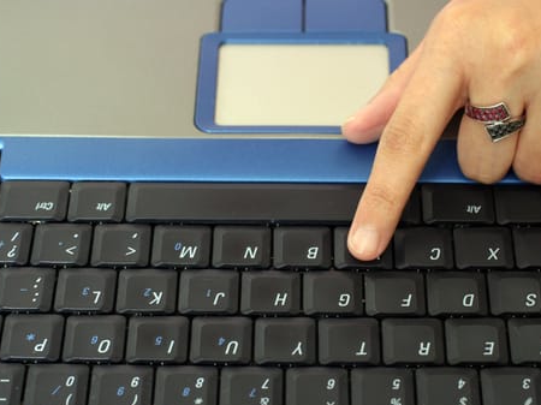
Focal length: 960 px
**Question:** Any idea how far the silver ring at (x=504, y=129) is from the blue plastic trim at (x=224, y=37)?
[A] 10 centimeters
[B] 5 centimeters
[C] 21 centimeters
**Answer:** [A]

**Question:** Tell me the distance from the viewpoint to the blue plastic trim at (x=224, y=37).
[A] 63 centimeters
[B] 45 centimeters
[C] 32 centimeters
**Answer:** [C]

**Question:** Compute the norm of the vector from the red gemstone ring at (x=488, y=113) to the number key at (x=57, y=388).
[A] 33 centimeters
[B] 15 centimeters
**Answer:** [B]

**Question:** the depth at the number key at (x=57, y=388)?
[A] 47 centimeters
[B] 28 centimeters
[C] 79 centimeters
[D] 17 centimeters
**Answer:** [B]

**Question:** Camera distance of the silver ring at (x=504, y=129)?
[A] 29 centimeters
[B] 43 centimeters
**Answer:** [A]

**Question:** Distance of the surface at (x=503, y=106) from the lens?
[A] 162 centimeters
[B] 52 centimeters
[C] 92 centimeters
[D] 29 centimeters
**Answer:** [D]

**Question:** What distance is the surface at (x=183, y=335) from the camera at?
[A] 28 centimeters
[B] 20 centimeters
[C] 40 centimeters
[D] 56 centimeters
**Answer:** [A]

